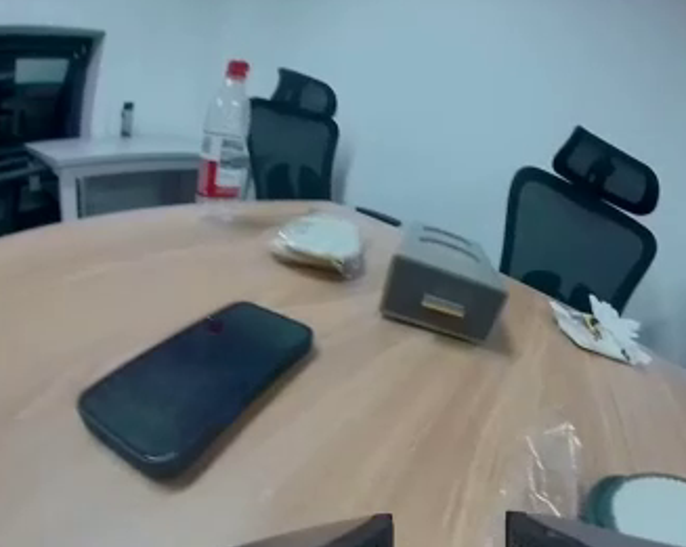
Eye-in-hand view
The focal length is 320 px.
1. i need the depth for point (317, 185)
Approximately 156.0 centimetres.
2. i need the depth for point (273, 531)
Approximately 11.0 centimetres.
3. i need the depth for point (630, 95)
Approximately 92.2 centimetres.
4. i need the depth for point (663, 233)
Approximately 88.7 centimetres.
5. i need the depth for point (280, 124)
Approximately 134.6 centimetres.
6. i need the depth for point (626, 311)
Approximately 99.5 centimetres.
